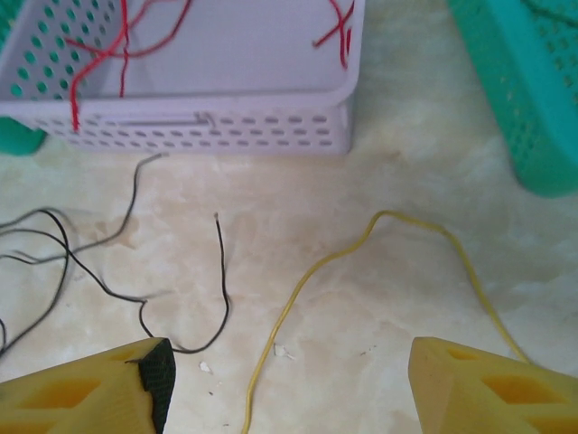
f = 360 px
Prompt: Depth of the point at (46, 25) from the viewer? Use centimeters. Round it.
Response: around 28 cm

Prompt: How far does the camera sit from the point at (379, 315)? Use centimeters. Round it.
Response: around 22 cm

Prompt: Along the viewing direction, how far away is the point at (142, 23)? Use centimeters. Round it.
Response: around 35 cm

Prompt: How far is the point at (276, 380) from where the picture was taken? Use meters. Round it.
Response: around 0.22 m

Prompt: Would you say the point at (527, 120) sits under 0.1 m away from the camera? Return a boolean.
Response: false

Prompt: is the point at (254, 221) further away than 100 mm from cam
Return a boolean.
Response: true

